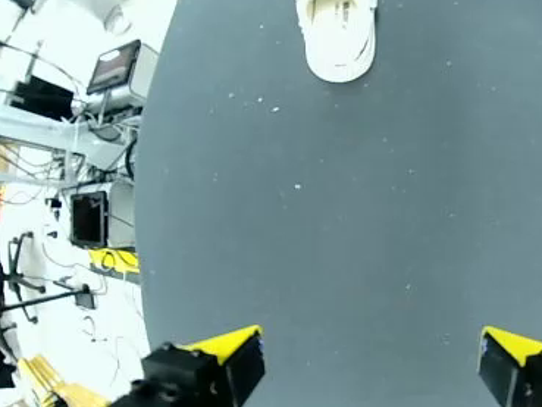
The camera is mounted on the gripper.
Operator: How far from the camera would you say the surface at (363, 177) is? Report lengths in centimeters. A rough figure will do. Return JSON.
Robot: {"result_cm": 31}
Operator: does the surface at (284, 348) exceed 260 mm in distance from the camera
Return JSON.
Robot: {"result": true}
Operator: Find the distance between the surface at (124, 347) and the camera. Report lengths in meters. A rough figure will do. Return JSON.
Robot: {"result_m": 1.42}
